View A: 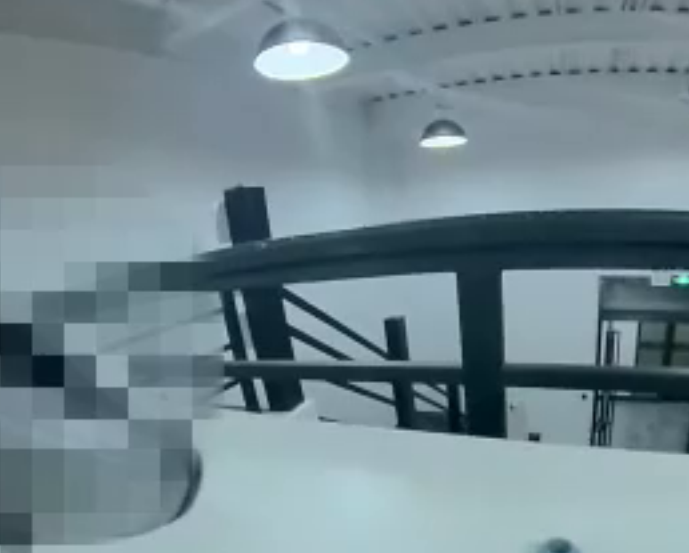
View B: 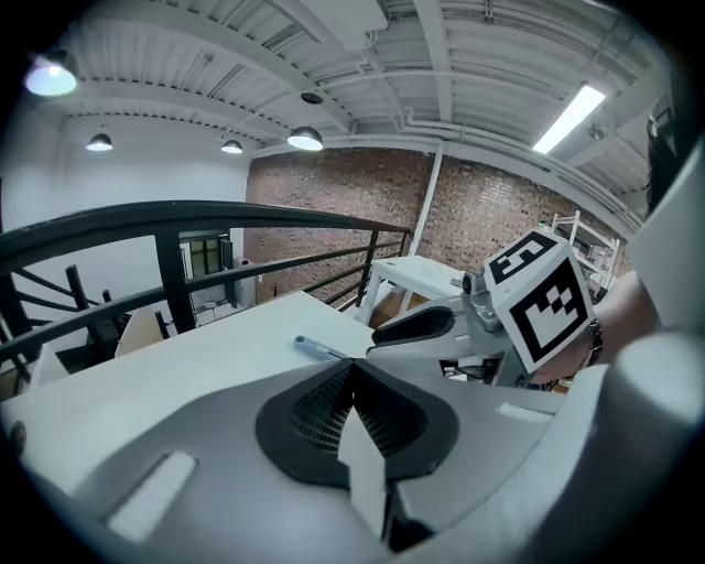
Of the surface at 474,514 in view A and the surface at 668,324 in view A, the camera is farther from the surface at 668,324 in view A.
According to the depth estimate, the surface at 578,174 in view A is 14.7 ft from the camera.
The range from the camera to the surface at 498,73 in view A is 14.9 ft.
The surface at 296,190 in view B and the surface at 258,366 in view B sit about 14.6 ft from each other.
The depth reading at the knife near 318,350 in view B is 0.9 ft.
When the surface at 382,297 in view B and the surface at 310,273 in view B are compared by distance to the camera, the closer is the surface at 382,297 in view B.
